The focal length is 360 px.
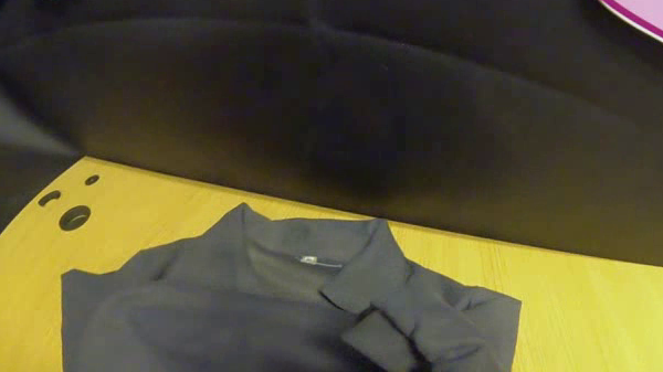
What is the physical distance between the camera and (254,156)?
0.35 meters

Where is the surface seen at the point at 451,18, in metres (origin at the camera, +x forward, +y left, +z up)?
(0.199, -0.067, 0.127)

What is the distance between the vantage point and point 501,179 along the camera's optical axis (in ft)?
0.94

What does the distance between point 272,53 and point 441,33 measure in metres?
0.13

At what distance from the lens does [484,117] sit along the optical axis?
0.24m

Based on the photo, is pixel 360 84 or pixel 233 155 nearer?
pixel 360 84

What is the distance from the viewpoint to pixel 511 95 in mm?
225

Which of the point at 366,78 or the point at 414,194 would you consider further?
the point at 414,194

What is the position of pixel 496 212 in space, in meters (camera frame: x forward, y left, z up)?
(0.320, -0.162, -0.029)

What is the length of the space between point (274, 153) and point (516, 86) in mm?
222

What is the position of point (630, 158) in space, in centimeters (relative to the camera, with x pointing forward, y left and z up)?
(22.1, -24.8, 3.5)

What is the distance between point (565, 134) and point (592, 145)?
0.096ft

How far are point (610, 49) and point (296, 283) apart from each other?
32.5cm

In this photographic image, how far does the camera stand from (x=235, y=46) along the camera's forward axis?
0.855 feet

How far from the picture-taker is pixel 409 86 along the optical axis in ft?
0.81

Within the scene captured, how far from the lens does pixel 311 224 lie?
346 mm

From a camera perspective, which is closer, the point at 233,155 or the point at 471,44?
the point at 471,44

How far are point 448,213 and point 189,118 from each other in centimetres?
28.6

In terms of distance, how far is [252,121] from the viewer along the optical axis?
1.033 ft

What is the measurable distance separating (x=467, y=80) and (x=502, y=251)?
0.23 metres

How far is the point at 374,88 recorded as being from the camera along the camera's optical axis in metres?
0.26

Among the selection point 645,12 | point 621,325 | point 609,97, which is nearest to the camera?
point 645,12

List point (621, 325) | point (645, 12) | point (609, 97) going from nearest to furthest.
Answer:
point (645, 12), point (609, 97), point (621, 325)
